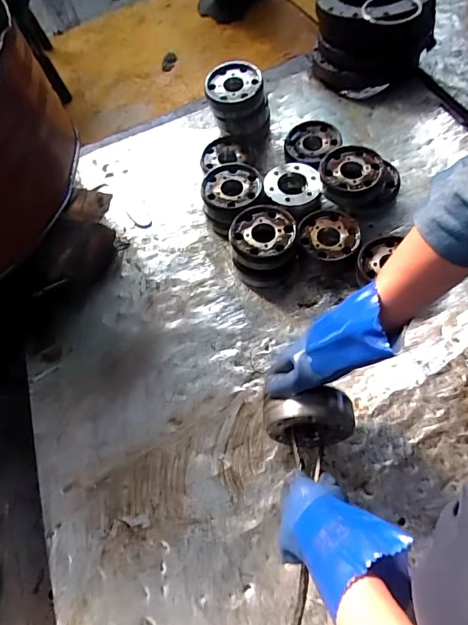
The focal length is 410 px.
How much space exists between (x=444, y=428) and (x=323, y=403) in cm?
21.8

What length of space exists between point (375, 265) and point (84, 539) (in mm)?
632

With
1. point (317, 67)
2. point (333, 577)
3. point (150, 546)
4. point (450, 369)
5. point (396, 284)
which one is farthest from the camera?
point (317, 67)

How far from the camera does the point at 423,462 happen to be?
0.594m

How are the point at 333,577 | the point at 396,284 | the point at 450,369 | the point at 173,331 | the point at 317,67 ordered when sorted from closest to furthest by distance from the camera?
the point at 333,577 → the point at 396,284 → the point at 450,369 → the point at 173,331 → the point at 317,67

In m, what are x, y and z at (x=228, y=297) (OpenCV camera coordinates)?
(-0.010, -0.027, 0.751)

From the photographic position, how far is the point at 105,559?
0.569 meters

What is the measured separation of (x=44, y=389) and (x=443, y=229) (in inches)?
25.20

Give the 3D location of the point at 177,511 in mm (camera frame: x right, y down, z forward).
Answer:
(-82, 289, 592)

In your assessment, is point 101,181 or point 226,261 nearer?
point 226,261

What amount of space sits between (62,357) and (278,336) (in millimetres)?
382

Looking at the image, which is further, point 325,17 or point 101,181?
point 101,181

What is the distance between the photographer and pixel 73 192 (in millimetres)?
638

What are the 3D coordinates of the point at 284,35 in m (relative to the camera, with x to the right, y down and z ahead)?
(0.121, -0.659, 0.972)

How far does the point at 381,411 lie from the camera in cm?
62.7

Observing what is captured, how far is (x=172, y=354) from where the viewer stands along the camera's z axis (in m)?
0.709

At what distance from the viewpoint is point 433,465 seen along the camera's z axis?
1.938 ft

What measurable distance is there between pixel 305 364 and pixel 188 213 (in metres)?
0.456

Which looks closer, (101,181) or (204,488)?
(204,488)

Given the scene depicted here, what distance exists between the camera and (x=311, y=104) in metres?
0.873

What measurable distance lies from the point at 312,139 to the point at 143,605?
84.1 centimetres

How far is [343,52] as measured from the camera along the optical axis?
0.807m

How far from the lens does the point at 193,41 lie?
36.17 inches
